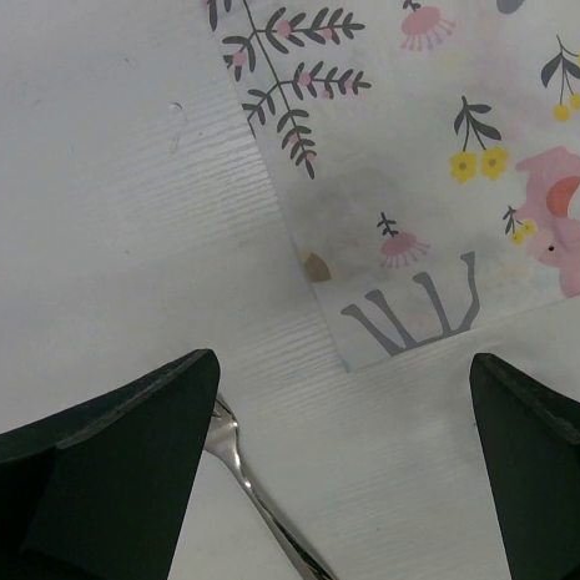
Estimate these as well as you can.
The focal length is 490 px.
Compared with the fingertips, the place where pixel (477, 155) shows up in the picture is higher.
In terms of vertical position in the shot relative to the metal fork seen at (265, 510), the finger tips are further up.
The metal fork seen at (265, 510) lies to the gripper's left.
